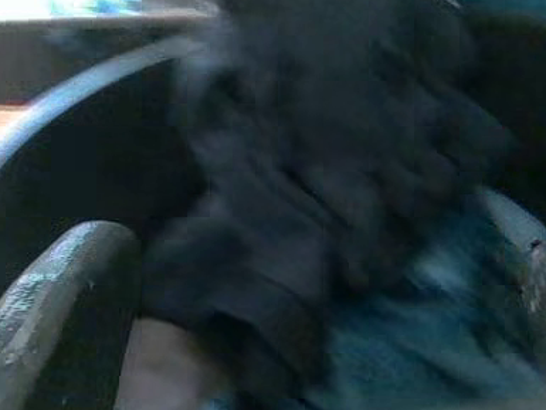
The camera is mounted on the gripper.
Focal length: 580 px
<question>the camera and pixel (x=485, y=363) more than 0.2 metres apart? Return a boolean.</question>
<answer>true</answer>
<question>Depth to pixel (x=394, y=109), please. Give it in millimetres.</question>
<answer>Its depth is about 268 millimetres.</answer>
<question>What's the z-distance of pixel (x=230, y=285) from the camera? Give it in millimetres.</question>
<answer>297 millimetres from the camera.</answer>
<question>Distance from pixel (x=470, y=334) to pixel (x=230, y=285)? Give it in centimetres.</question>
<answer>Somewhere around 12.6 centimetres.</answer>
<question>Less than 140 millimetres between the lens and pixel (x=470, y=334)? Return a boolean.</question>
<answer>false</answer>
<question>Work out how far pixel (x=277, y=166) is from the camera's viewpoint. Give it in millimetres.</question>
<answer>Its depth is about 290 millimetres.</answer>
